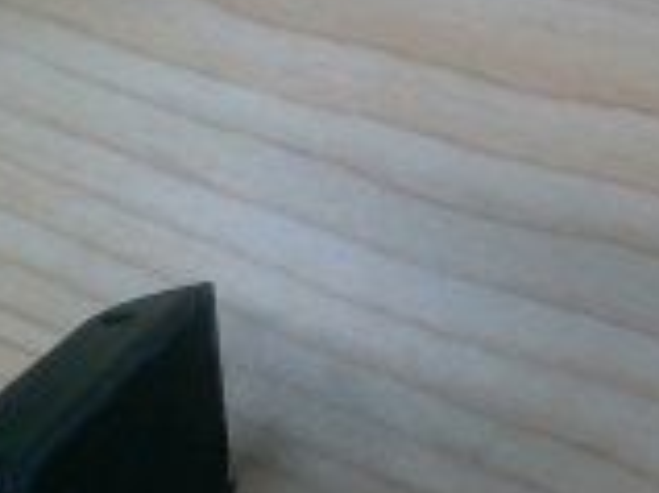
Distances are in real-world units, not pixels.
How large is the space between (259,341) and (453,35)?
5.3 cm

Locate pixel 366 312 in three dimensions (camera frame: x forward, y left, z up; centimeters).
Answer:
(11.0, -0.5, -0.8)

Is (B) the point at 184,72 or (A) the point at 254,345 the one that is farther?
(B) the point at 184,72

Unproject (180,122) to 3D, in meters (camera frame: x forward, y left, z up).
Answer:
(0.130, 0.020, 0.017)

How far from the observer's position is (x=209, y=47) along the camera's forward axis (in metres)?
0.136

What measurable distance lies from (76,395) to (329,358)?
4.3cm

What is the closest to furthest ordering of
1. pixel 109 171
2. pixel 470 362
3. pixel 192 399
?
pixel 192 399
pixel 470 362
pixel 109 171

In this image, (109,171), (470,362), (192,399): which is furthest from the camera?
(109,171)

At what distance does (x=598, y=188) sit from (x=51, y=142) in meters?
0.074

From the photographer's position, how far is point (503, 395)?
10.1cm

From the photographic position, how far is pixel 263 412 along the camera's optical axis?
106 millimetres

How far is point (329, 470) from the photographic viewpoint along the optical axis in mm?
101

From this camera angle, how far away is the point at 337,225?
117mm

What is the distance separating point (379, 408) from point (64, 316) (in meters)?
0.041

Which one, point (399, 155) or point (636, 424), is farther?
point (399, 155)

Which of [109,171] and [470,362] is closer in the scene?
[470,362]

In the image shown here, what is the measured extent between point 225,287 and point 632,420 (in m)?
0.052

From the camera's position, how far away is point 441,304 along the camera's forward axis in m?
0.109

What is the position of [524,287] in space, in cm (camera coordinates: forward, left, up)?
(10.8, -2.4, -0.5)

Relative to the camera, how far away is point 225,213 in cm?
12.1

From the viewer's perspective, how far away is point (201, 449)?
86mm

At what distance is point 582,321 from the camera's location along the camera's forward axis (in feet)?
0.342
